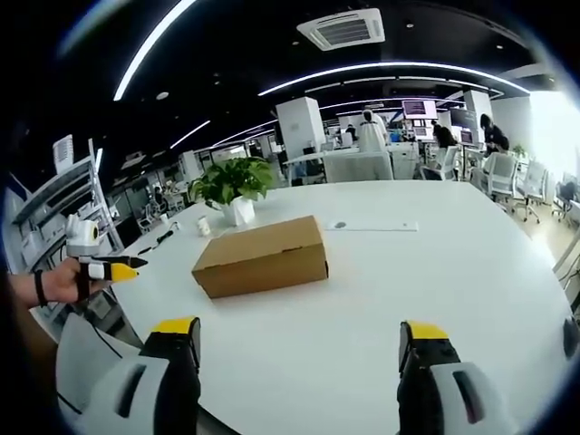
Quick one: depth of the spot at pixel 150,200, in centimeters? 492.9 cm.
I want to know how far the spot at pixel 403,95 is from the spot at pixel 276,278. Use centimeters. 688.3 cm.
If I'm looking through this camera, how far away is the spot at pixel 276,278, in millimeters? 393 mm.
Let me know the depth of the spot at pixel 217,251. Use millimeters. 429 mm.
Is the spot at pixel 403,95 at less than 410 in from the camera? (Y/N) Y.
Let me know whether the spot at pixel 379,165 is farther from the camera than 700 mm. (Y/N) Y.
